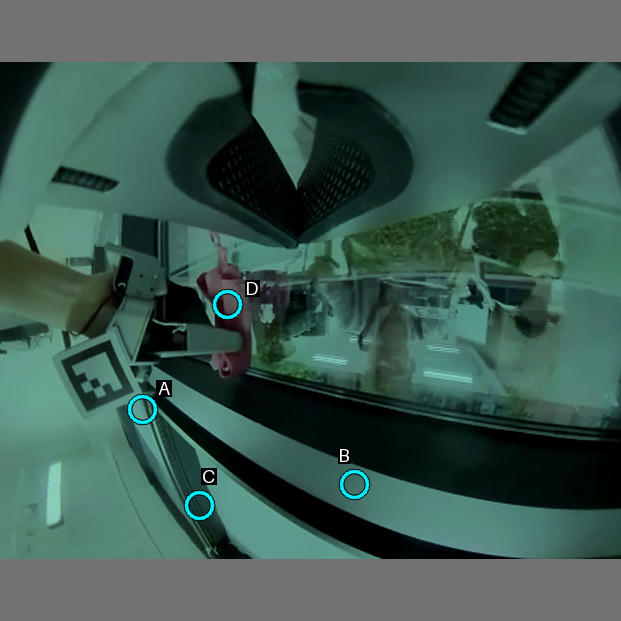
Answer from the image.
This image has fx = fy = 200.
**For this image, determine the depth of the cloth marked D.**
I'd say 23.5 cm.

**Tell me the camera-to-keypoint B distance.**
11.5 cm from the camera.

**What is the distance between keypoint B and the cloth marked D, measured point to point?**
Close to 22.4 cm.

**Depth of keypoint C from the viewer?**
Approximately 41.3 cm.

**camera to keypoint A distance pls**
Somewhere near 40.4 cm.

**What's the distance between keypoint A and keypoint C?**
I get 37.4 cm.

